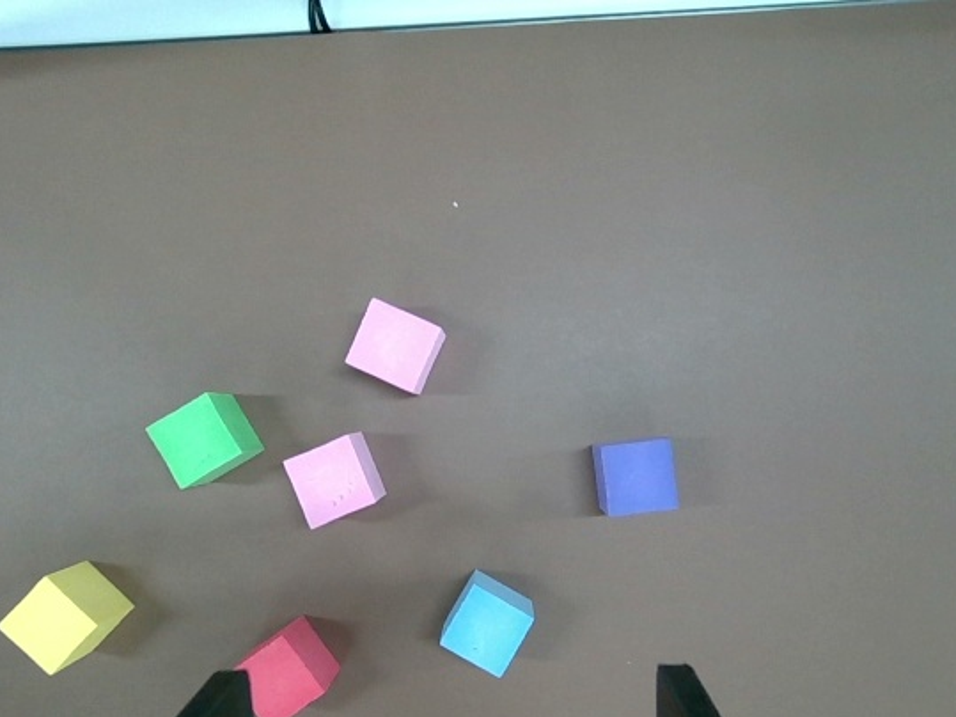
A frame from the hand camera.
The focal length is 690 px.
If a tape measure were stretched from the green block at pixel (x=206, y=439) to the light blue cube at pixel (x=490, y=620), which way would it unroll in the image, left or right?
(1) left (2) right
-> (2)
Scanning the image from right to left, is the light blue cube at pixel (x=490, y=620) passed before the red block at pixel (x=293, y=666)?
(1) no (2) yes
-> (2)
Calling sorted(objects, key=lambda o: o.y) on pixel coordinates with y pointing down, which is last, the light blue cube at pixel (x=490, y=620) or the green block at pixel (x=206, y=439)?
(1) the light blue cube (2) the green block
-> (1)
